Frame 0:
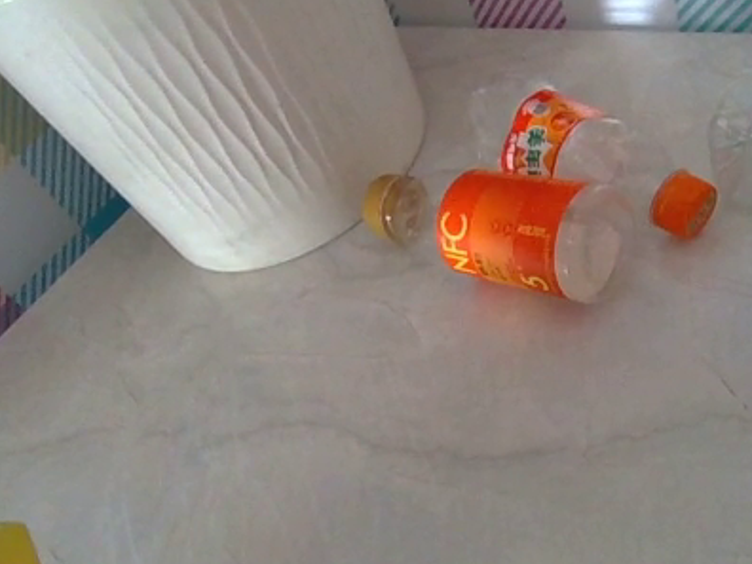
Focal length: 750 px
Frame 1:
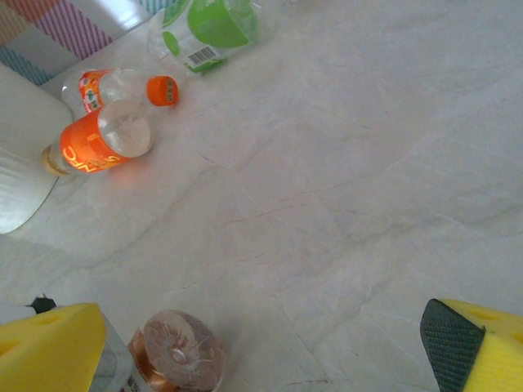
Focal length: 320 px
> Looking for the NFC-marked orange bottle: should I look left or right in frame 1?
left
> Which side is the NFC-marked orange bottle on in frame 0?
right
